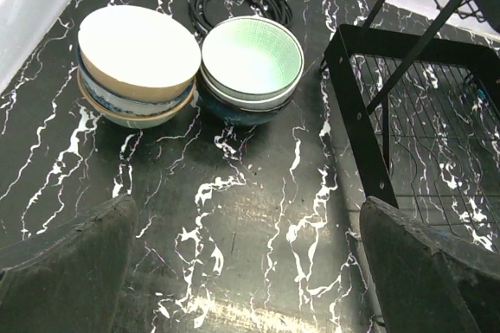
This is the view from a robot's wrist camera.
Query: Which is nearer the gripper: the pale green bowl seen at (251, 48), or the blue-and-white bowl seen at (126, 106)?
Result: blue-and-white bowl
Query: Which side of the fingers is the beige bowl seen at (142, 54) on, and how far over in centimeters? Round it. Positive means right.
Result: -11
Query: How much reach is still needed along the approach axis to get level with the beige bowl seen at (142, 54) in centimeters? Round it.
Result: 23
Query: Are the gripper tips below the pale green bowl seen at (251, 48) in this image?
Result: yes
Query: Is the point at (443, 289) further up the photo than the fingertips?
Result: no
